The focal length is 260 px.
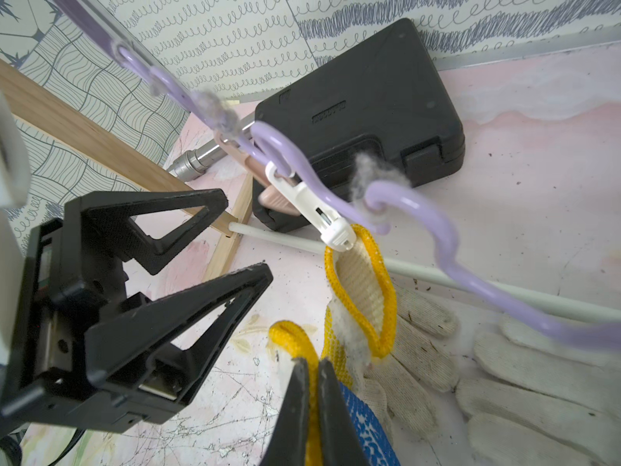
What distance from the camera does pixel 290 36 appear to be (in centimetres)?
40.5

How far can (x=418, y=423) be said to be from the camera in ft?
0.688

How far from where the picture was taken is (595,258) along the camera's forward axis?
201mm

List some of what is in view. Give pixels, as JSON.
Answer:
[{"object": "blue-dotted glove", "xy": [367, 423]}]

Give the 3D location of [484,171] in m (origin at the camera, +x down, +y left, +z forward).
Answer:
(-0.058, -0.175, 0.261)

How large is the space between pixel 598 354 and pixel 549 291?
44 mm

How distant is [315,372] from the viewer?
8.8 centimetres

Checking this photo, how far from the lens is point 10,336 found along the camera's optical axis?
0.353 feet

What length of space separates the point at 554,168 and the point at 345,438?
0.289 metres

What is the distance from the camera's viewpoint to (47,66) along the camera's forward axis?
0.453 meters

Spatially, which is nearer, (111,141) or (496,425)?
(496,425)

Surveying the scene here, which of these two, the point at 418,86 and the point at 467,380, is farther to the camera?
the point at 418,86

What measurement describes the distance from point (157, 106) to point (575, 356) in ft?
2.588

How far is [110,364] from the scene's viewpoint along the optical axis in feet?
0.315

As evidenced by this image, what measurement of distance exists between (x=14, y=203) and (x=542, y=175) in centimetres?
35.3

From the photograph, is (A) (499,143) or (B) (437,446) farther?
(A) (499,143)

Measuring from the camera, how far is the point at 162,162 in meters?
0.641

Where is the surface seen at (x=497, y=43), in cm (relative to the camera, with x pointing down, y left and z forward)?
(-21.6, -22.9, 31.6)
